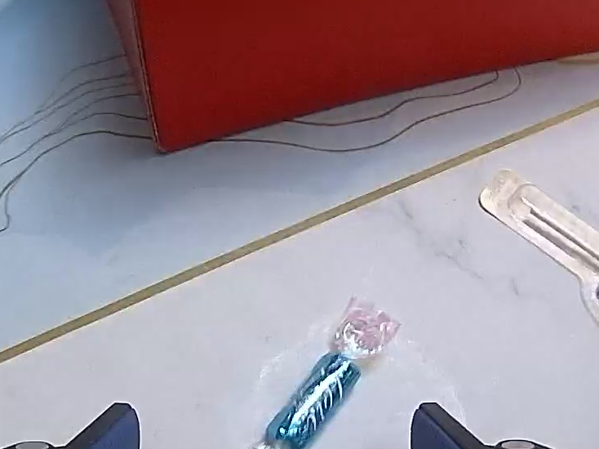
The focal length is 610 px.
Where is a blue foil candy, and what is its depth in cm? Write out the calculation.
Position in the image: (330, 379)
Edge pixels: (280, 446), (349, 357)
Apparent size = √((349 − 280)² + (446 − 357)²) = 113 px
True size ≈ 3.5 cm
Distance = focal length × true size ÷ apparent size = 610 × 3.5 ÷ 113 = 18.9 cm
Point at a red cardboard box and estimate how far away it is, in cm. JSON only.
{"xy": [253, 10], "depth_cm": 18.0}
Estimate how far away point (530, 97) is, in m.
0.256
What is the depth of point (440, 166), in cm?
23.4
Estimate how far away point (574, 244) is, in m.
0.221
